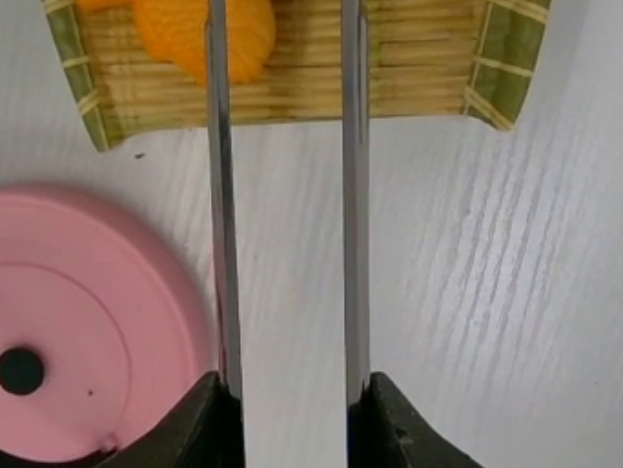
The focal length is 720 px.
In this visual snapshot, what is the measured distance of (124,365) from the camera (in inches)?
9.39

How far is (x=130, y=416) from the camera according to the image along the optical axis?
0.791 ft

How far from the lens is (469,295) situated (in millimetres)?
248

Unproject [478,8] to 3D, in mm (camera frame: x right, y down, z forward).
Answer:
(47, -64, 206)

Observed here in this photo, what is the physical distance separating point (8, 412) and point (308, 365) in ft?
0.347

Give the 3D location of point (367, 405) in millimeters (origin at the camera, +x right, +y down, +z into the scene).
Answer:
(10, 30, 123)

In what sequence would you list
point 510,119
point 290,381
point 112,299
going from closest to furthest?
point 510,119, point 112,299, point 290,381

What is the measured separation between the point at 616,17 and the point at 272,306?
0.147 m

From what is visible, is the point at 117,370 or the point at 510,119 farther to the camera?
the point at 117,370

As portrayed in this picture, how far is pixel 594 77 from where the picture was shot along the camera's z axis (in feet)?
0.770

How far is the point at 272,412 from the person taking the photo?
257 millimetres

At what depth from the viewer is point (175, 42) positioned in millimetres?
198

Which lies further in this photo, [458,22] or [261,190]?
[261,190]

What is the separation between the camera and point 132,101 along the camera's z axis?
8.42 inches

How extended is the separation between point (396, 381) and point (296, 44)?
0.120 m

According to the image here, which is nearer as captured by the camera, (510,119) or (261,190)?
(510,119)

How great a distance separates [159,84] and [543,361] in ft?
0.524

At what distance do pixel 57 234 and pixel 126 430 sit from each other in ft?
0.233

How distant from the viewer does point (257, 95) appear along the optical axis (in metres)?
0.214

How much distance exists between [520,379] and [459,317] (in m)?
0.032

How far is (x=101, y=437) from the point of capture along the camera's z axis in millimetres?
243

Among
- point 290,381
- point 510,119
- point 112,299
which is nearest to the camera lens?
point 510,119

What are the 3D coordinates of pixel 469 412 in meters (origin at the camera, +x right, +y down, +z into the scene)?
(0.057, 0.065, 0.254)
